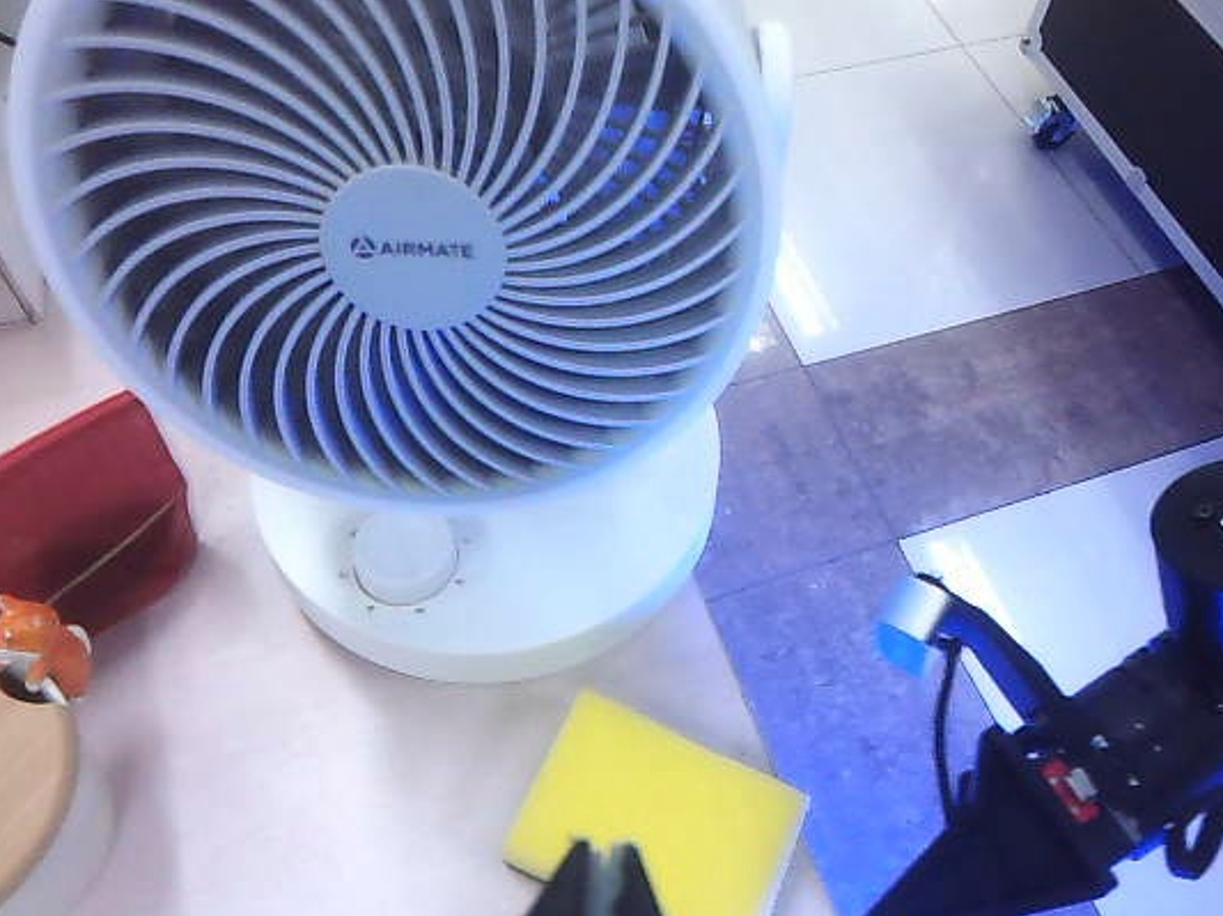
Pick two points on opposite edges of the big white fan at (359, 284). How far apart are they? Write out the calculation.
True span ≈ 18.5 cm
Edges: (53, 284), (767, 284)
Apparent span = 767 - 53 = 714 px
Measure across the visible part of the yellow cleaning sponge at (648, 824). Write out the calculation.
True span ≈ 10.1 cm
Edges: (540, 770), (778, 889)
Apparent span = sqrt((778 - 540)^2 + (889 - 770)^2) = 266 px
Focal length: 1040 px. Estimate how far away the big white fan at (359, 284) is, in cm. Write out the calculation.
Distance = focal length * true span / apparent span = 1040 * 18.5 / 714 = 26.9 cm
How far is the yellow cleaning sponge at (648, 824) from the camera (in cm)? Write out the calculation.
Distance = focal length * true span / apparent span = 1040 * 10.1 / 266 = 39.5 cm
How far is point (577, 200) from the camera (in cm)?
26.3
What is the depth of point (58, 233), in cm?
26.0
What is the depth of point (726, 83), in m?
0.251
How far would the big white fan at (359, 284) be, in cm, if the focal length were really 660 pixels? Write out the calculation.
Distance = focal length * true span / apparent span = 660 * 18.5 / 714 = 17.1 cm
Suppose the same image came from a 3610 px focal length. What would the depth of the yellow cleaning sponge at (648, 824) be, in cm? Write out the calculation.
Distance = focal length * true span / apparent span = 3610 * 10.1 / 266 = 137.1 cm
